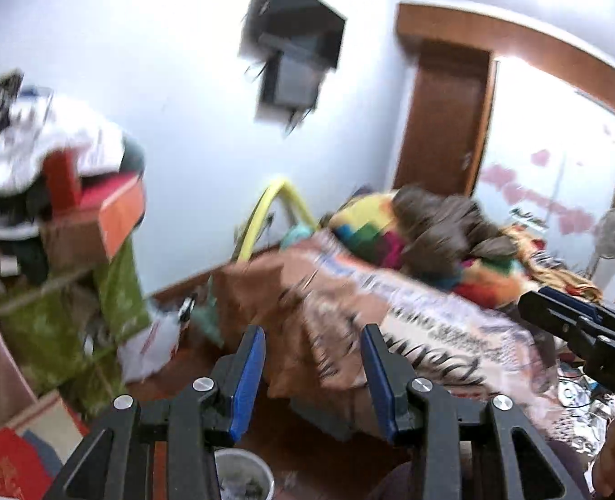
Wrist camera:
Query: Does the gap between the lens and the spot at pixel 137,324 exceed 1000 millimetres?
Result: no
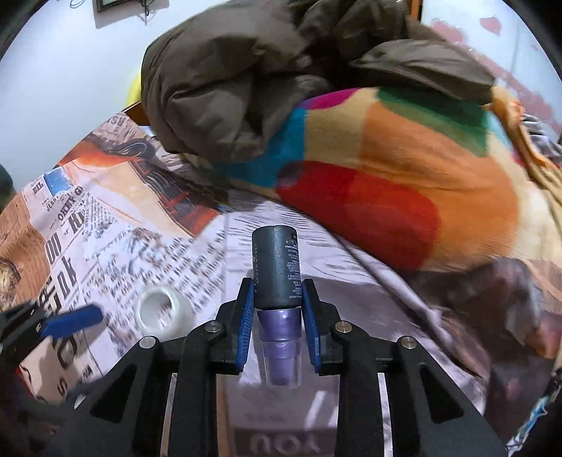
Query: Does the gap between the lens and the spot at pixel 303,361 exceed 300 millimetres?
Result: no
